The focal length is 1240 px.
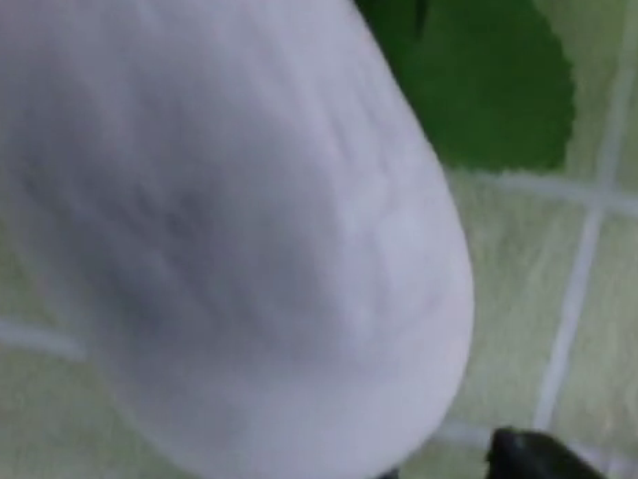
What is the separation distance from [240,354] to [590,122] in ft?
0.267

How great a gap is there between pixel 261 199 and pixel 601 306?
0.079 meters

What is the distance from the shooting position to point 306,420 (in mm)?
148

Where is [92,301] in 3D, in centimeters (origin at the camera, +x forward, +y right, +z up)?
(14.6, -2.7, -0.7)

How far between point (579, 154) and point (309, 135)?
7.1 centimetres

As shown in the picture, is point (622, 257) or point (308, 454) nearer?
point (308, 454)

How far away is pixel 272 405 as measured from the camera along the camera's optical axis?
14.7cm

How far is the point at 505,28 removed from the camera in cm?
16.3

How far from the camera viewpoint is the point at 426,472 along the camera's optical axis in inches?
7.58

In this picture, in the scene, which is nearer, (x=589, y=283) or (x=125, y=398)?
(x=125, y=398)

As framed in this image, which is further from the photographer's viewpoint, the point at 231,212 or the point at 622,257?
the point at 622,257

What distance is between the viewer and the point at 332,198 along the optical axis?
14.1cm

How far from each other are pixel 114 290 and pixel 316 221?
0.025 meters

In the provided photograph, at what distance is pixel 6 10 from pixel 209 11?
2.3 centimetres

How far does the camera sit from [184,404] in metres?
0.148

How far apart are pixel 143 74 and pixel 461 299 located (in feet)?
0.163

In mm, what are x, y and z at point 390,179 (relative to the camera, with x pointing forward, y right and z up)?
(146, 8, 7)

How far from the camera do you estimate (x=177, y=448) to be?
0.509 feet

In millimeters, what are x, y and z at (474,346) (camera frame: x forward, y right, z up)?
(194, 24, -16)

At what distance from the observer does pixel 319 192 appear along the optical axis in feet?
0.462

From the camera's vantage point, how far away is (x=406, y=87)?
6.45 inches
